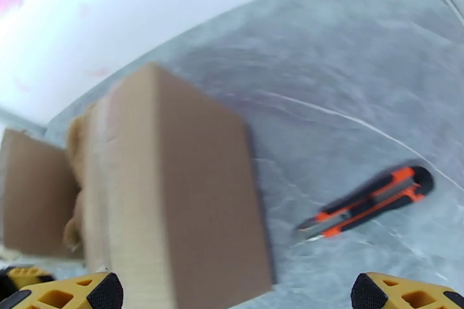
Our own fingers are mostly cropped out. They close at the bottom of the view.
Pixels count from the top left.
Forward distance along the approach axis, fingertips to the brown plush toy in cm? 31.0
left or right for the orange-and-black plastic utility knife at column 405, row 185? right
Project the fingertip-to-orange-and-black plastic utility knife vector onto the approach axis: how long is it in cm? 14.9
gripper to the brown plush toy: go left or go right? left
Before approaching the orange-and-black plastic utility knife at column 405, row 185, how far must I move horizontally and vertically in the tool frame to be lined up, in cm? 18.1 to the right, 5.9 down
